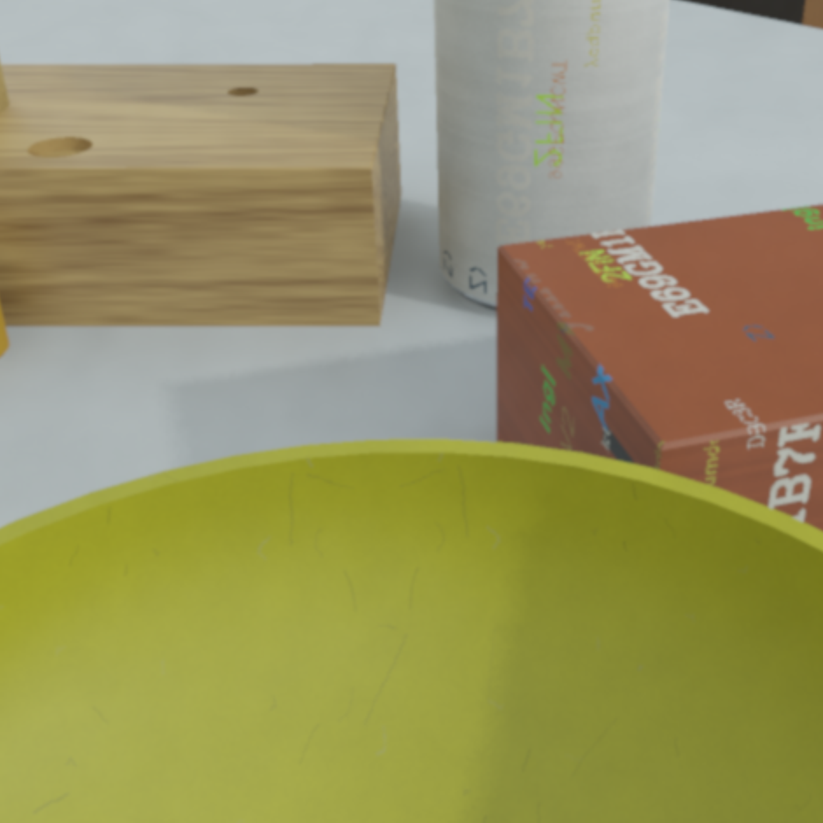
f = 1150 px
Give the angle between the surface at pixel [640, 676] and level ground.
45 deg
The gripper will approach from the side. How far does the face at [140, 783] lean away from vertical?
54 deg
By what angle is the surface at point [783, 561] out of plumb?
2 deg
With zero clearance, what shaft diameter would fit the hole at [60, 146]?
1.8 centimetres
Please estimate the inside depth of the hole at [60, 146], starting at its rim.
0.4 centimetres
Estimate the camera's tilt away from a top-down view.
58 deg
